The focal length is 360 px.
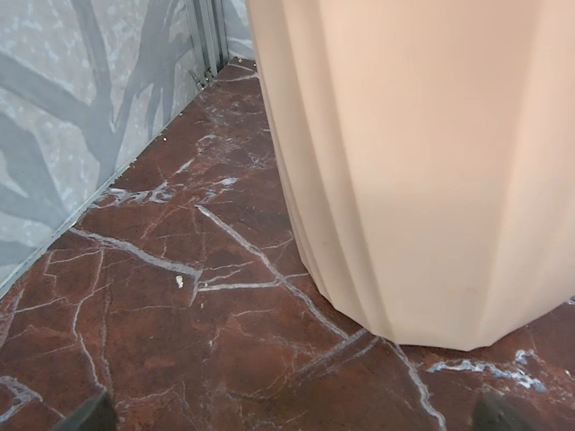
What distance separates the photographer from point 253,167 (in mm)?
293

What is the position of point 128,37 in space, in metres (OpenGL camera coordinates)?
(-0.155, 0.163, -0.349)

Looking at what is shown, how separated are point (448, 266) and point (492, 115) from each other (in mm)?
58

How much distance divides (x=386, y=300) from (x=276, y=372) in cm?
6.9

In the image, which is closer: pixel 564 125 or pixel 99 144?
pixel 564 125

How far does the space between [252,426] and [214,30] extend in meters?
0.411

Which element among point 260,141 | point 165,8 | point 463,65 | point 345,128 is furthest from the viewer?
point 165,8

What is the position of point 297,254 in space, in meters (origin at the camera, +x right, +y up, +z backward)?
(0.007, -0.024, -0.233)

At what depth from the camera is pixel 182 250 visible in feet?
0.781

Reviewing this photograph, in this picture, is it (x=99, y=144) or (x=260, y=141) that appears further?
(x=99, y=144)

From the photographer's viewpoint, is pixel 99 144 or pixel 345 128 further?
pixel 99 144

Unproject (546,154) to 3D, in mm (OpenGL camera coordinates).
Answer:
(58, 13, -80)

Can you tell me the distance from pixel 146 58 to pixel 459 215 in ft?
1.223

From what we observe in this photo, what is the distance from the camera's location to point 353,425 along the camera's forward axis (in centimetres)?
16.7

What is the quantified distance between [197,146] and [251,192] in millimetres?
77

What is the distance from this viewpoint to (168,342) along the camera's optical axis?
0.196 metres

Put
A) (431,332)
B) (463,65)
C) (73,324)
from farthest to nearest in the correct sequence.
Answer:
(73,324) → (431,332) → (463,65)

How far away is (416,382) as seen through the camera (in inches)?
7.03

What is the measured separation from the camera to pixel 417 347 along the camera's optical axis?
19.0 centimetres

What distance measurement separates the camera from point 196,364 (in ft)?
0.615

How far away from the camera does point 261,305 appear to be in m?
0.209

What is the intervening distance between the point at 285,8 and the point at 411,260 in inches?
3.37

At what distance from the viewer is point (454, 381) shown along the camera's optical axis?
17.9cm
